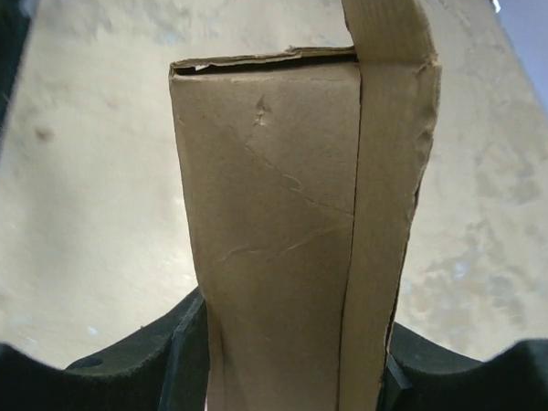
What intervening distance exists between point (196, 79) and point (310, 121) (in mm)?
30

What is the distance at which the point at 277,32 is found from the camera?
542 millimetres

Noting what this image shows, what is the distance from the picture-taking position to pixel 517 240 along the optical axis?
1.530 feet

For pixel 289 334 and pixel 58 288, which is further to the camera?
pixel 58 288

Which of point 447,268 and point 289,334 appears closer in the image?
point 289,334

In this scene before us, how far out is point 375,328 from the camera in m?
0.088

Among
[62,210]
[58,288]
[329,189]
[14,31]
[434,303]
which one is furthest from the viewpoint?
[14,31]

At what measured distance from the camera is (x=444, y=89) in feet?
1.861

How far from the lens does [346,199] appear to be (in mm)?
96

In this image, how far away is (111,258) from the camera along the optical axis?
0.350 metres

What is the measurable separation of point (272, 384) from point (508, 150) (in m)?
0.544

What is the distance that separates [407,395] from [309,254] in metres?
0.046

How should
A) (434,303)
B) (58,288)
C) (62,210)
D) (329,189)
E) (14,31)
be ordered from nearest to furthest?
(329,189), (58,288), (62,210), (434,303), (14,31)

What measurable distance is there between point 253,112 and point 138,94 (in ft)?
1.260

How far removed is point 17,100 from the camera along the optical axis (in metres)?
0.403

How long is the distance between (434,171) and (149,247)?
0.346m

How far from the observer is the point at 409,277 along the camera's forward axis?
0.409 meters

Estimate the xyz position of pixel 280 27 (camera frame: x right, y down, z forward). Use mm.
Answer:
(10, -244, 548)

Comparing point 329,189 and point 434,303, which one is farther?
point 434,303

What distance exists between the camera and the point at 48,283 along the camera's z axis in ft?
1.076

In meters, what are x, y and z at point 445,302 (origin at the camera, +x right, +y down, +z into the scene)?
(0.177, 0.101, 0.404)

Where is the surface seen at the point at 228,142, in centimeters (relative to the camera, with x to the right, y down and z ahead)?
(-1.1, -1.6, 10.1)

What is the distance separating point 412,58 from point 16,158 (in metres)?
0.407
